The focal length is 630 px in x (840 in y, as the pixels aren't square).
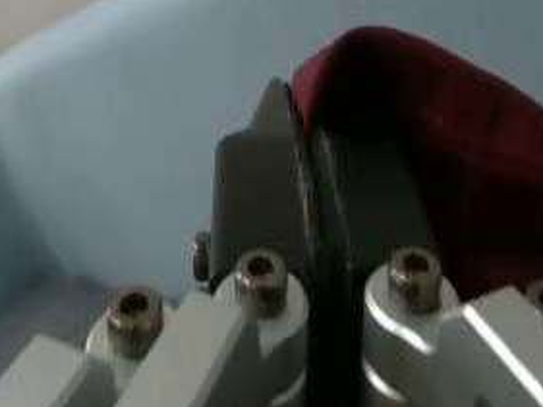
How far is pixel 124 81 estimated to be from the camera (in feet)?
2.978

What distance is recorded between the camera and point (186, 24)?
763mm

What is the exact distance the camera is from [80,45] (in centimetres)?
96.3

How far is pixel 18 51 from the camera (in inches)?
46.55

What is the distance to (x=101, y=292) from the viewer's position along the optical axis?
1191 mm

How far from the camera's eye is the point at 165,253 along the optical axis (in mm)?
1015

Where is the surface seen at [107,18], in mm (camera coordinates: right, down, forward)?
(-245, -208, 908)

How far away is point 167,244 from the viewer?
0.998 m

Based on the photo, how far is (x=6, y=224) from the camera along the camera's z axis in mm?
1321

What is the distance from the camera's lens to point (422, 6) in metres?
0.541

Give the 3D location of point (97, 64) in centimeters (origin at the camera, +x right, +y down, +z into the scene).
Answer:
(-26.7, -16.1, 93.9)
